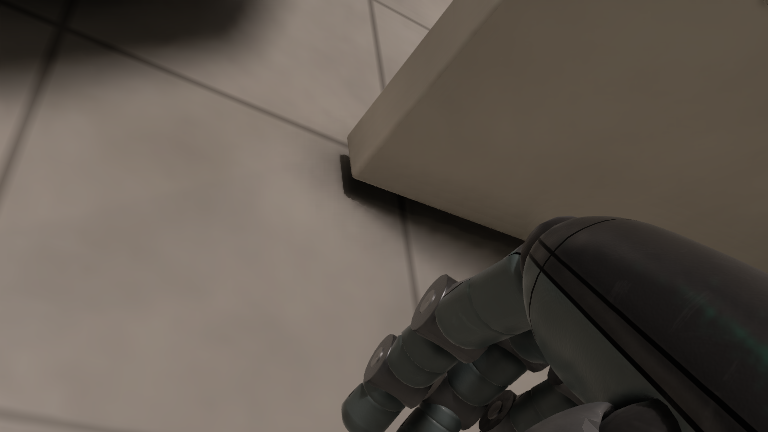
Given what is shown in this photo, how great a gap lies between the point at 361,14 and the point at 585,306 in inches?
18.30

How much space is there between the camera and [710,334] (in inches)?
3.33

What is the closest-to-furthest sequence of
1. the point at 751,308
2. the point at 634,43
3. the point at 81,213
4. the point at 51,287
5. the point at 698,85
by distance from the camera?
the point at 751,308
the point at 51,287
the point at 81,213
the point at 634,43
the point at 698,85

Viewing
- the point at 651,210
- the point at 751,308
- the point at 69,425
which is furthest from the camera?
the point at 651,210

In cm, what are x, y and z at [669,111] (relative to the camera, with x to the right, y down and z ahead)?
(15.3, -5.6, 36.7)

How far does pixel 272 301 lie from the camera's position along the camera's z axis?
0.308m

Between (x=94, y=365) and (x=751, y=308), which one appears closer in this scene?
(x=751, y=308)

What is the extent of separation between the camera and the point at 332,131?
416mm

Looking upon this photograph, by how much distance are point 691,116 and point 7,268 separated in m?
0.336

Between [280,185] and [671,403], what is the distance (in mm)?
293

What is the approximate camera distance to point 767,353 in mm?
77

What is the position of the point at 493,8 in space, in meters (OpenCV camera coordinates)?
(0.049, -0.093, 0.306)

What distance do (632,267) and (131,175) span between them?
0.252 m

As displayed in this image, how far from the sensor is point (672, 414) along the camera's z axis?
84 millimetres

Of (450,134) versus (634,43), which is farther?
(450,134)

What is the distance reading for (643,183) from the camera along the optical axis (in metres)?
0.410

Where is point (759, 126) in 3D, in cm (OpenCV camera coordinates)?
(21.1, -5.0, 38.5)

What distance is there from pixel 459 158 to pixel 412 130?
0.036 m

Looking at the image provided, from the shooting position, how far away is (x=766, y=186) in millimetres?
428

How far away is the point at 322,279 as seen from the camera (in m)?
0.334

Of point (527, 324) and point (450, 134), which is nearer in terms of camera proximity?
point (527, 324)

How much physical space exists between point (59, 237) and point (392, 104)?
174mm

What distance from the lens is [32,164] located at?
280mm
